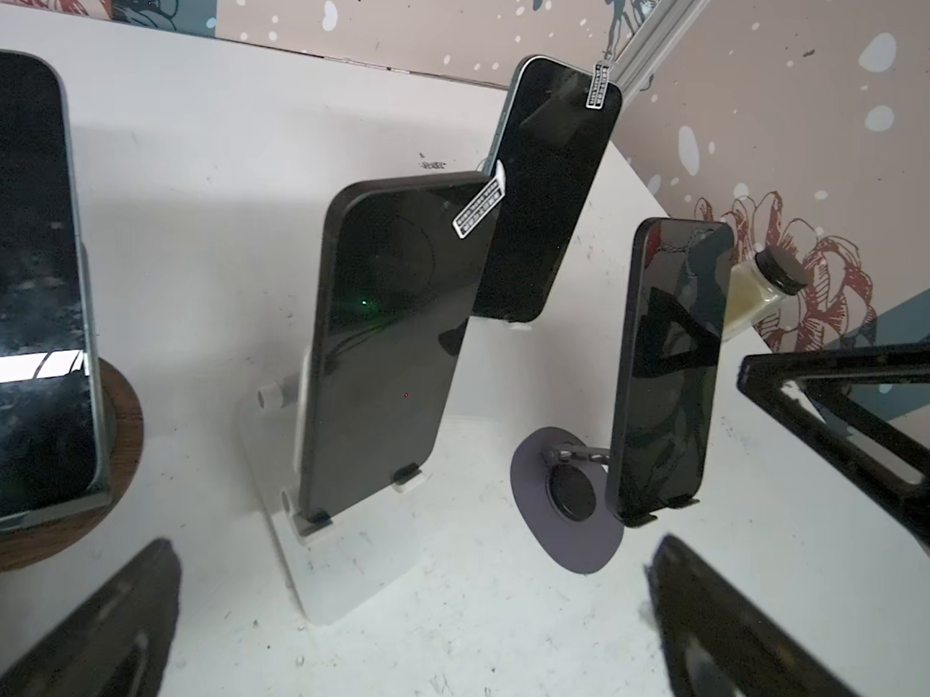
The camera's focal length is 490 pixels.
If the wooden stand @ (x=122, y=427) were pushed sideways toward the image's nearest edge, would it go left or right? left
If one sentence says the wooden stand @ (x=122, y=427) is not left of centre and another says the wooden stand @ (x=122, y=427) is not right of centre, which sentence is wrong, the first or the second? the first
